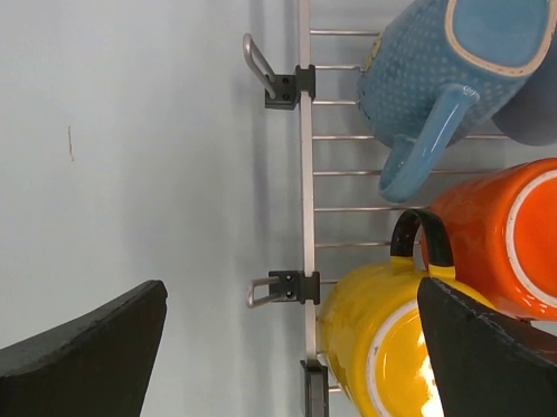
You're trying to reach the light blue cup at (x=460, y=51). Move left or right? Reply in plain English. right
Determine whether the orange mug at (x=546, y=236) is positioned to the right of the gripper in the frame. Yep
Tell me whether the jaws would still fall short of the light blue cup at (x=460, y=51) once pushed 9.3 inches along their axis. Nope
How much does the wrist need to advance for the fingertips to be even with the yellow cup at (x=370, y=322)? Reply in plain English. Approx. 0.6 inches.
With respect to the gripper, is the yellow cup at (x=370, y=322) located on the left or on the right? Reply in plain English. Right.
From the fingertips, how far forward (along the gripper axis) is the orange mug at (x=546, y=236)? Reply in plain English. Looks like 2.1 inches.
